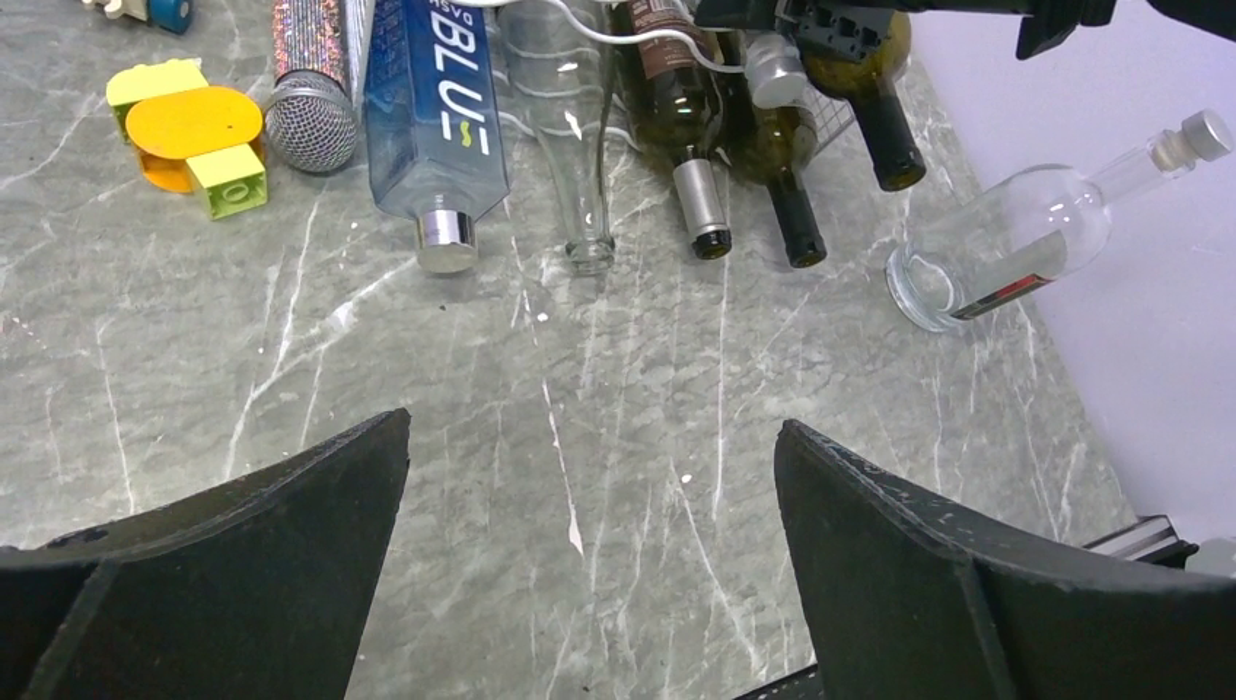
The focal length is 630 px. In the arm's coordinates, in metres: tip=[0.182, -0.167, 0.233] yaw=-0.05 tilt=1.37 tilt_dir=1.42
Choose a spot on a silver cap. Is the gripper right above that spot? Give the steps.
Silver cap: pixel (448, 254)
Going straight down, the gripper lands at: (409, 552)
Error right in the image ≈ -0.012 m (as if seen from straight overhead; perspective puts the point's pixel right of the landing spot)
Error up in the image ≈ 0.153 m
Image right, in the arm's axes = (cos(yaw), sin(yaw)) = (cos(-0.05), sin(-0.05)) = (0.999, -0.050)
Image up, in the arm's axes = (-sin(yaw), cos(yaw)) = (0.050, 0.999)
Move = error right · image right + error up · image up = -0.012 · (0.999, -0.050) + 0.153 · (0.050, 0.999) = (-0.004, 0.153) m
Goal = tip + move = (0.182, -0.167) + (-0.004, 0.153) = (0.178, -0.014) m
Length of the move = √((-0.004)² + 0.153²) = 0.153 m
Lined up (within 0.02 m)? 0.153 ≥ 0.02, so no
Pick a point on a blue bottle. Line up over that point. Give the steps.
Blue bottle: pixel (430, 108)
Going straight down, the gripper lands at: (409, 552)
Error right in the image ≈ -0.039 m (as if seen from straight overhead; perspective puts the point's pixel right of the landing spot)
Error up in the image ≈ 0.218 m
Image right, in the arm's axes = (cos(yaw), sin(yaw)) = (cos(-0.05), sin(-0.05)) = (0.999, -0.050)
Image up, in the arm's axes = (-sin(yaw), cos(yaw)) = (0.050, 0.999)
Move = error right · image right + error up · image up = -0.039 · (0.999, -0.050) + 0.218 · (0.050, 0.999) = (-0.028, 0.220) m
Goal = tip + move = (0.182, -0.167) + (-0.028, 0.220) = (0.154, 0.053) m
Length of the move = √((-0.028)² + 0.220²) = 0.222 m
Lined up before moving (within 0.02 m)? 0.222 ≥ 0.02, so no
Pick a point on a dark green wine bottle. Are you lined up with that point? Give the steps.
Dark green wine bottle: pixel (671, 95)
Going straight down, the gripper lands at: (409, 552)
Error right in the image ≈ 0.120 m
Error up in the image ≈ 0.318 m
Image right, in the arm's axes = (cos(yaw), sin(yaw)) = (cos(-0.05), sin(-0.05)) = (0.999, -0.050)
Image up, in the arm's axes = (-sin(yaw), cos(yaw)) = (0.050, 0.999)
Move = error right · image right + error up · image up = 0.120 · (0.999, -0.050) + 0.318 · (0.050, 0.999) = (0.136, 0.312) m
Goal = tip + move = (0.182, -0.167) + (0.136, 0.312) = (0.318, 0.145) m
Length of the move = √(0.136² + 0.312²) = 0.340 m
Lined up (within 0.02 m)? 0.340 ≥ 0.02, so no
